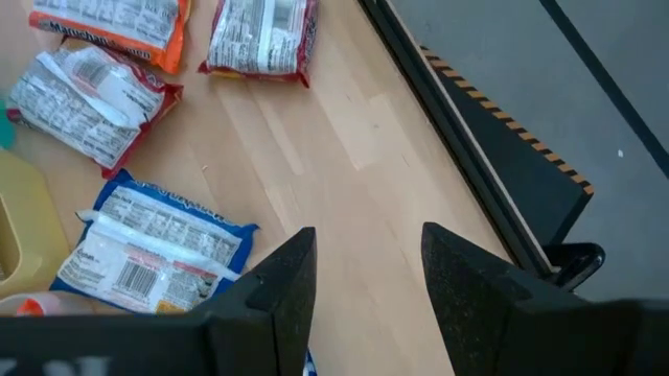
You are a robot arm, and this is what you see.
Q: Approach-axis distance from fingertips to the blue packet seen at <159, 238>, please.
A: 6.2 inches.
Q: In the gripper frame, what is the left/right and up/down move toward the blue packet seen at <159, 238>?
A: 6.3 inches to the left, 3.4 inches down.
